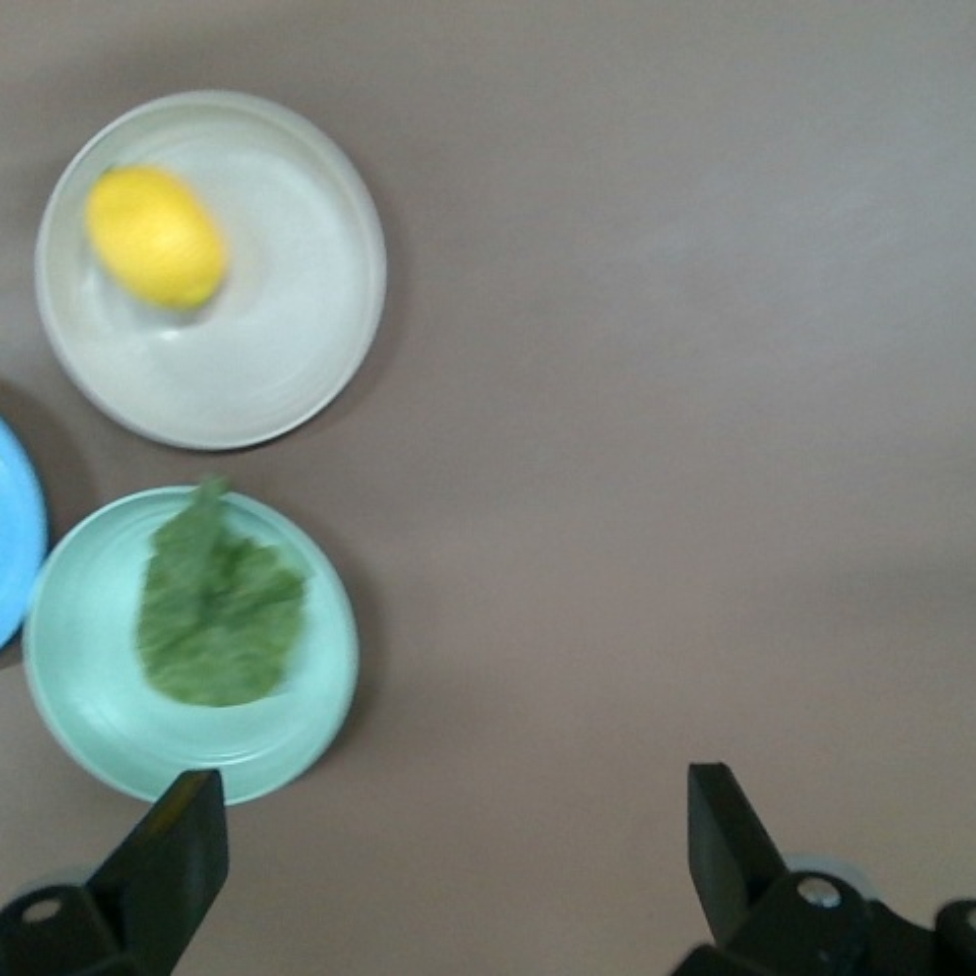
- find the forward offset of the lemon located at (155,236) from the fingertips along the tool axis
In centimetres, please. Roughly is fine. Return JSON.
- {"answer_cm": 26}
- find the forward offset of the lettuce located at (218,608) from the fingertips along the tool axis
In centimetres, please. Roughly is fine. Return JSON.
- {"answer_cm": 30}
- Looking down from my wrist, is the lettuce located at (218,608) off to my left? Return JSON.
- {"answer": true}
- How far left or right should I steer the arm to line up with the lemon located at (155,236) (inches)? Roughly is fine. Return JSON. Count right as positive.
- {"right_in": -7}
